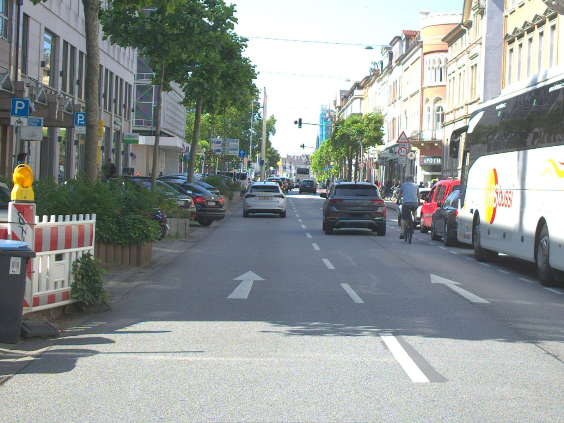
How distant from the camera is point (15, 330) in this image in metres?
11.2

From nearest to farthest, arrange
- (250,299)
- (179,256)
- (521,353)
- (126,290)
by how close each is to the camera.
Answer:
(521,353) < (250,299) < (126,290) < (179,256)

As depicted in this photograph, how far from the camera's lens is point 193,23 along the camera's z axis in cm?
3178

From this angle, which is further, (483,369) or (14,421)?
(483,369)

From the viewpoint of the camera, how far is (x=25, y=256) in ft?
37.6

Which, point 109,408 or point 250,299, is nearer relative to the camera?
point 109,408

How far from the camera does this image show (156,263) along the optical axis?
2183 centimetres

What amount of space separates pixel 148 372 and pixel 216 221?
102 feet

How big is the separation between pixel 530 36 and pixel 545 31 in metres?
3.76

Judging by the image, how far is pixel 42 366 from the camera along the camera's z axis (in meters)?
9.91

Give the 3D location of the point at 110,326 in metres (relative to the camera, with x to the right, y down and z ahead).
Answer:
(-1.77, 1.18, 12.49)

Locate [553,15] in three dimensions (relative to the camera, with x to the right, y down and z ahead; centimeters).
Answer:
(1265, -907, 5624)

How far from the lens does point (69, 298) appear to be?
13011mm

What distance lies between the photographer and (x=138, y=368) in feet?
32.2

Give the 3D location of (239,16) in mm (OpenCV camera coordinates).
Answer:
(-1111, -5067, 31553)

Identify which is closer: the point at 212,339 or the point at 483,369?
the point at 483,369

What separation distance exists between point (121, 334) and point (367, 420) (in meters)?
4.55

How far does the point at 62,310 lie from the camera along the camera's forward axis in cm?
1294

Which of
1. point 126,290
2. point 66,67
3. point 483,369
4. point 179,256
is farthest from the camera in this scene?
point 66,67

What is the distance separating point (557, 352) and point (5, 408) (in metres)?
5.31

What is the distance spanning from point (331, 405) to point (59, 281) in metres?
5.25

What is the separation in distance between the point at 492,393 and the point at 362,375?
1.27 meters

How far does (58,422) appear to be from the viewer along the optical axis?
767 cm
